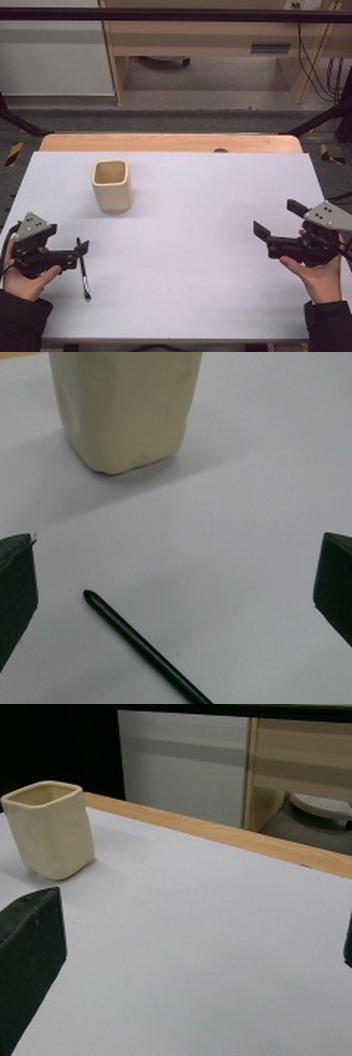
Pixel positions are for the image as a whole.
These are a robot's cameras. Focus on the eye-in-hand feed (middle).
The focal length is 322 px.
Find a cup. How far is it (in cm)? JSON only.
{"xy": [127, 408], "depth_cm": 19.0}
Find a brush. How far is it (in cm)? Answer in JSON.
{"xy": [147, 652], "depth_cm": 16.3}
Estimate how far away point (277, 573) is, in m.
0.200
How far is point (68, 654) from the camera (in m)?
0.162
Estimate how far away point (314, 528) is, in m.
0.224
